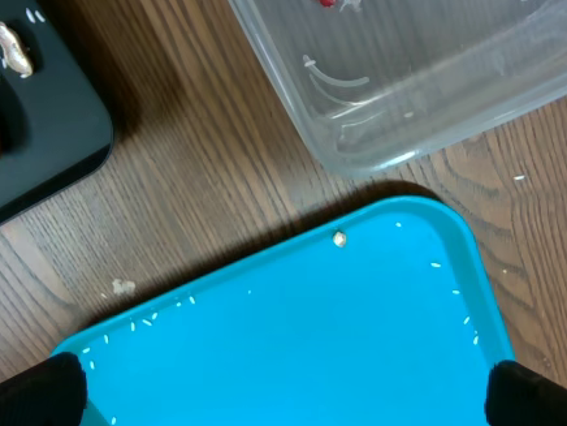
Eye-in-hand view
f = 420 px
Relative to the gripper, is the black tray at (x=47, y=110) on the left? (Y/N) Y
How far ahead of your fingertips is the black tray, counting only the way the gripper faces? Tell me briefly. 17.3 cm or so.
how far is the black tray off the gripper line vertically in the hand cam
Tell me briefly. Shift 2.7 cm up to line up.
